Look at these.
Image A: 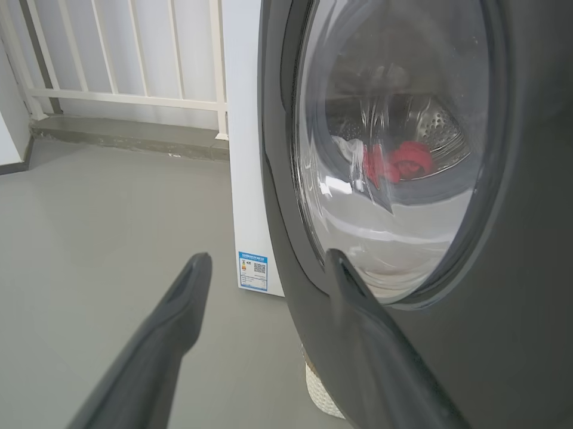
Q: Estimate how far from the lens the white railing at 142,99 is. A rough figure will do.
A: approx. 123 cm
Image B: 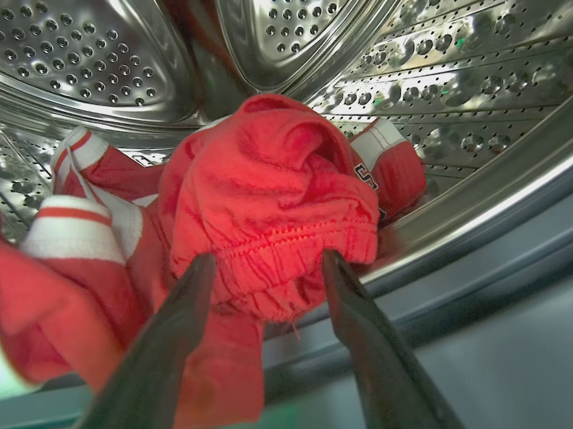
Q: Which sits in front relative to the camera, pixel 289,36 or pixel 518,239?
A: pixel 518,239
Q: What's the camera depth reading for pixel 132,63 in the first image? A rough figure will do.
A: approx. 116 cm
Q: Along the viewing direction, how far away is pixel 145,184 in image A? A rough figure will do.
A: approx. 113 cm
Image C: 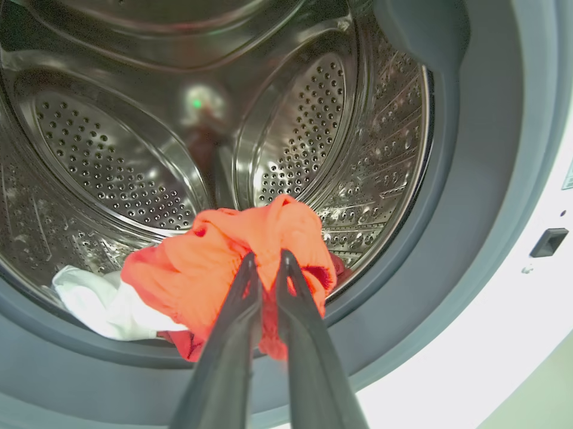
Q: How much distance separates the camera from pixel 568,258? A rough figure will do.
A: approx. 20 cm
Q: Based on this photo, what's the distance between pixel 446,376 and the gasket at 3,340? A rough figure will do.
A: approx. 30 cm
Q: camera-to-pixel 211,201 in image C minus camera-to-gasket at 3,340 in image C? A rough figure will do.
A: approx. 32 cm
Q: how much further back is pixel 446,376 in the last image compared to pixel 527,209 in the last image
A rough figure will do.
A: approx. 9 cm
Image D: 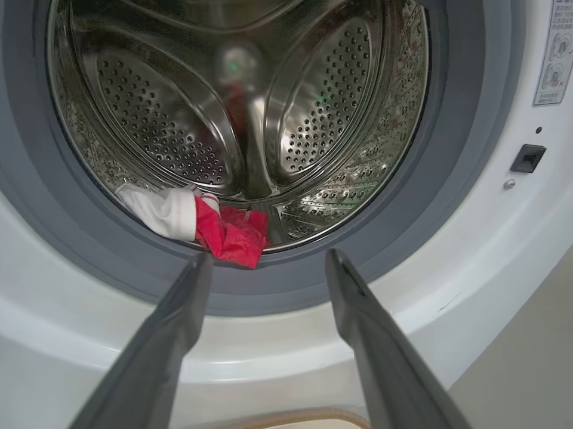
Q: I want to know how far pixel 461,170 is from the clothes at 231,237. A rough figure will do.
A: approx. 20 cm
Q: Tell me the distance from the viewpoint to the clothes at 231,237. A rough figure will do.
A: approx. 29 cm
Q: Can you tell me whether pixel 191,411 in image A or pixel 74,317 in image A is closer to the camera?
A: pixel 191,411 in image A
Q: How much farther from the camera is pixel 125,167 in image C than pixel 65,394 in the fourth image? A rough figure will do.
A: 16 cm
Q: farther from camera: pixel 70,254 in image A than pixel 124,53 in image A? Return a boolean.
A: false
